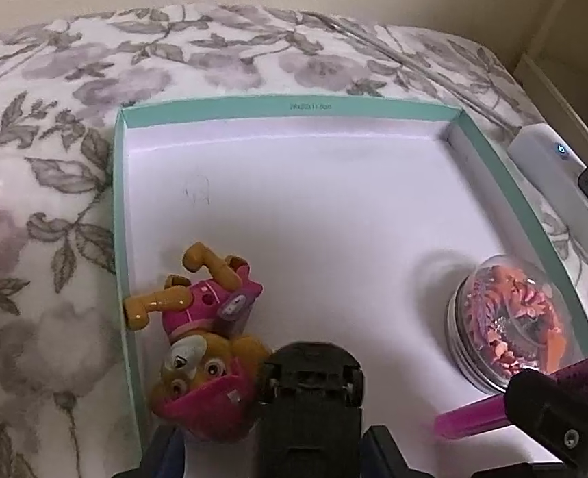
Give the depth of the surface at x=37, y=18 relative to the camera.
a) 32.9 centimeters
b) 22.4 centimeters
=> a
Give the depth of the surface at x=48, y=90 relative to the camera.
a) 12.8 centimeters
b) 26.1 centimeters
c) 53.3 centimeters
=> b
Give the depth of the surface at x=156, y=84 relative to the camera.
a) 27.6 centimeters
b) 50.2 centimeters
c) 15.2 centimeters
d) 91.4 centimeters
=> a
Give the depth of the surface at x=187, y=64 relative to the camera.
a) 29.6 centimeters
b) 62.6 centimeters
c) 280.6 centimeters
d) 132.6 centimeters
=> a
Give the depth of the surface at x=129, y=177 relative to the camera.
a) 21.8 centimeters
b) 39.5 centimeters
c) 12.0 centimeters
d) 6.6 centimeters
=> a
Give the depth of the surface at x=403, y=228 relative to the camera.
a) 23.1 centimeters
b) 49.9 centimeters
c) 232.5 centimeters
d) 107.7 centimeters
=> a
